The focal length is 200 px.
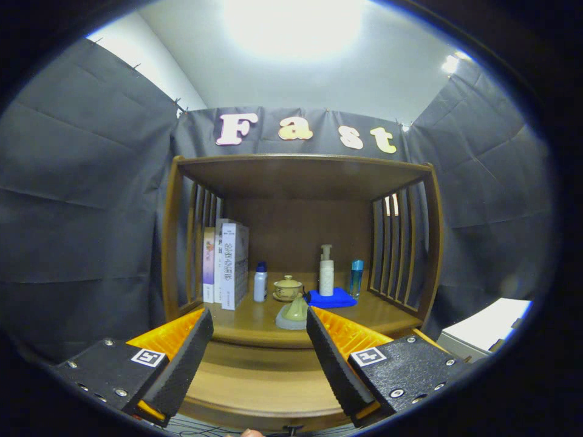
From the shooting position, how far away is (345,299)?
0.492 metres

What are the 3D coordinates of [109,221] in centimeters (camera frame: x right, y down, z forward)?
(-79.1, 0.3, 60.0)

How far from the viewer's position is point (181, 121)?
111.3cm

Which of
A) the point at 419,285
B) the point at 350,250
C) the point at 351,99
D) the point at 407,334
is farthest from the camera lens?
the point at 351,99

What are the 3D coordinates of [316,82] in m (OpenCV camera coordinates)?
(0.415, -1.963, 1.920)

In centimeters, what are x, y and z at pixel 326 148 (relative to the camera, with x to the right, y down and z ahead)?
(24.8, -53.6, 124.9)

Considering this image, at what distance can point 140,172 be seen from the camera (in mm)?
804

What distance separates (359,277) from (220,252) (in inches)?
16.11

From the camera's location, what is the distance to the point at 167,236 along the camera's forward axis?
303 millimetres

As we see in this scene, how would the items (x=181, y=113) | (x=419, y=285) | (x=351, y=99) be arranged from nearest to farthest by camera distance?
(x=419, y=285) → (x=181, y=113) → (x=351, y=99)

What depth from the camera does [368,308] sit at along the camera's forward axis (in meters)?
0.458

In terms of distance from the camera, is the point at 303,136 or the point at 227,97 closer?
the point at 303,136

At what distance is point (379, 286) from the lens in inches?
21.76

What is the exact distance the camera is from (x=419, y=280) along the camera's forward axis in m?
1.002

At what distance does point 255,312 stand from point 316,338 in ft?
1.240

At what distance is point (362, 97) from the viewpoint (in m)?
2.035

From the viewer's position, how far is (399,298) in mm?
433

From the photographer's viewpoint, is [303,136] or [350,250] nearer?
[350,250]

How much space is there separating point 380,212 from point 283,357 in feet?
1.847

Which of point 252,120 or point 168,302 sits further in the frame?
point 252,120

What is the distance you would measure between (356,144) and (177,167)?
1297 mm

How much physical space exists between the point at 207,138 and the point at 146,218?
73.0 cm

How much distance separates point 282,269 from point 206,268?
259 mm
